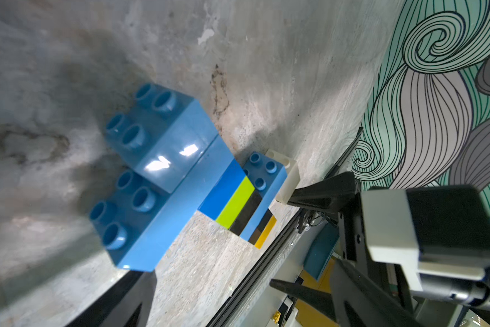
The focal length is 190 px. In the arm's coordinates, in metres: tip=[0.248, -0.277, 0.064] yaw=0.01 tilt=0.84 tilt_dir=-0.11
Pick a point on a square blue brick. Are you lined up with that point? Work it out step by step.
Square blue brick: at (140, 219)
Spot straight below the gripper: (180, 210)
Gap right in the picture ≈ -0.029 m
Gap up in the picture ≈ 0.036 m, ignoring height (the point only appears below the landing spot because of the viewpoint)
Picture right, in the arm's axes = (cos(yaw), sin(yaw)) = (cos(0.01), sin(0.01)) = (1.000, 0.010)
Picture up, in the arm's axes = (-sin(yaw), cos(yaw)) = (-0.010, 1.000)
Move = gap right × picture right + gap up × picture up = -0.029 × (1.000, 0.010) + 0.036 × (-0.010, 1.000) = (-0.029, 0.036) m
Goal = tip + move = (0.248, -0.277) + (-0.029, 0.036) = (0.219, -0.241) m
Distance to move = √((-0.029)² + 0.036²) = 0.046 m
Lined up (within 0.02 m)? 0.046 ≥ 0.02, so no
